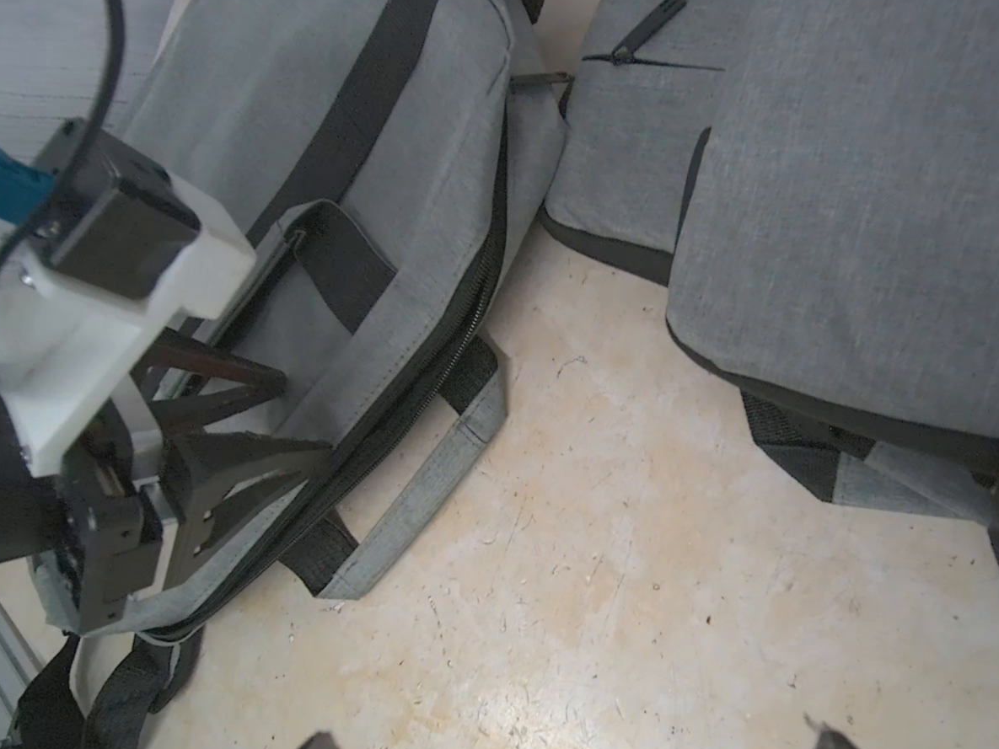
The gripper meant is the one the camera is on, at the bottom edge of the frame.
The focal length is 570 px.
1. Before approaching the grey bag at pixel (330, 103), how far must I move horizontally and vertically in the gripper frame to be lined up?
13.3cm to the left / 9.0cm up
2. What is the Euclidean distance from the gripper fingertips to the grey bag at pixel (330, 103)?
About 31.4cm
